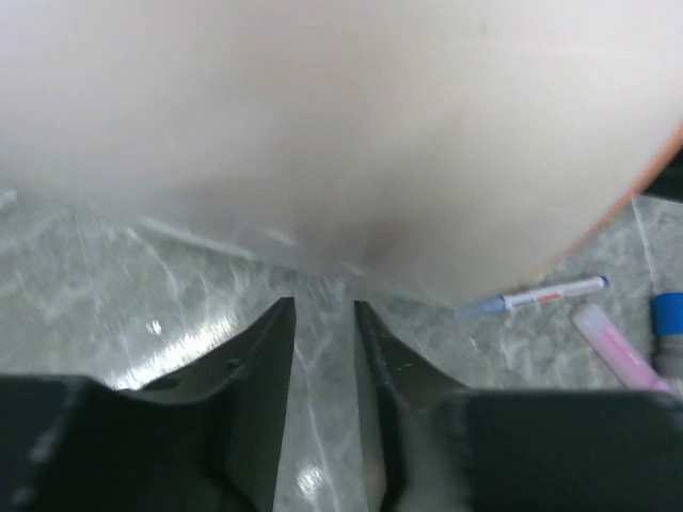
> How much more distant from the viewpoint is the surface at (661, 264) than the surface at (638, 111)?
approximately 27.0 centimetres
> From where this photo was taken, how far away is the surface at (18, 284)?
approximately 25.1 centimetres
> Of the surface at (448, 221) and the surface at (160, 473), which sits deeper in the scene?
the surface at (448, 221)
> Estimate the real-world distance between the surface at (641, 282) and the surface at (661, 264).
approximately 2.6 centimetres
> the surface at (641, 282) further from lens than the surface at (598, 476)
yes
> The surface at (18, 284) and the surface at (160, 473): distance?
approximately 26.7 centimetres
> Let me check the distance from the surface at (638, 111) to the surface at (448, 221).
approximately 3.9 centimetres
